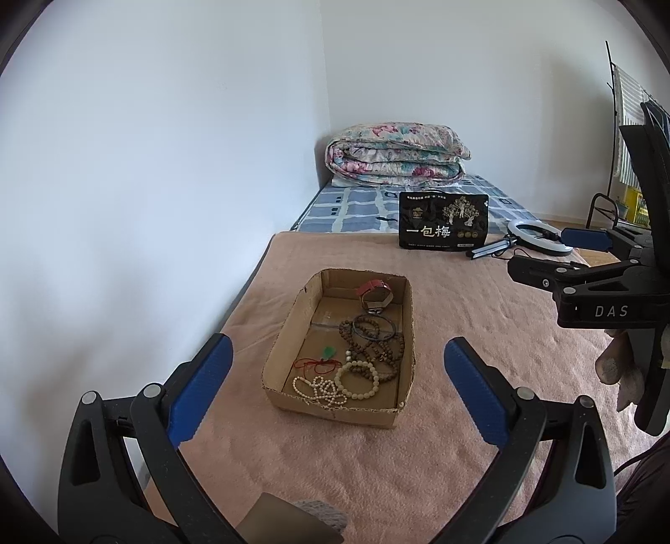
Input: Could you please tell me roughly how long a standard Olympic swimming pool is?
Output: An Olympic swimming pool is 50 metres long.
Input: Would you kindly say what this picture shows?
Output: It shows a shallow box of bracelets and beads on a pinkish blanket, with black gripper jaws with blue pads in the foreground.
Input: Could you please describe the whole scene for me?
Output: A bed stands in the corner of a room with plain white walls, covered partly by a pinkish blanket and partly by a blue patterned sheet, with a folded floral quilt at the far end. An open box holding beaded jewellery sits on the blanket, with a black pouch and a white ring-shaped object behind it. Black gripper parts with blue pads reach in from the edges, and a rack stands at the right.
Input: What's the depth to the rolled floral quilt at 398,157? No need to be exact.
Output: approximately 117 centimeters
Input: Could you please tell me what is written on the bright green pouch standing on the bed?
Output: The pouch standing on the bed is actually black, and it has white Chinese characters on it.
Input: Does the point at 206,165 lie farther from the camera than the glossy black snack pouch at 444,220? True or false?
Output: false
